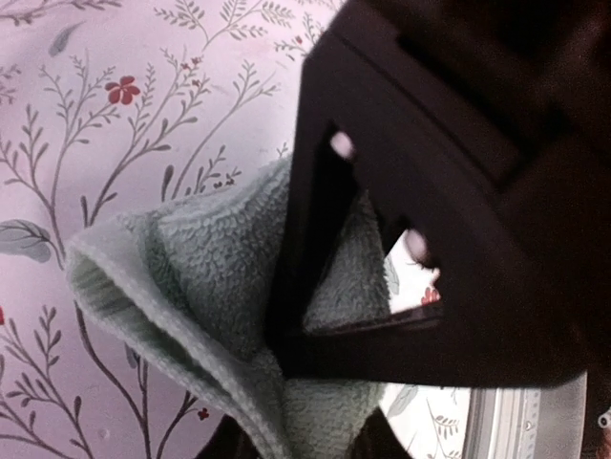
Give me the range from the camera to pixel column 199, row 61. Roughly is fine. The camera is 13 cm from pixel column 199, row 61.
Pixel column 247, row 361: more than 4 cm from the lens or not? Yes.
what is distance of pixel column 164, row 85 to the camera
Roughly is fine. About 12 cm.
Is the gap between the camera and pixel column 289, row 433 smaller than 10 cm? Yes.
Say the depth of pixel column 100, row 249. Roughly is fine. The depth is 6 cm.
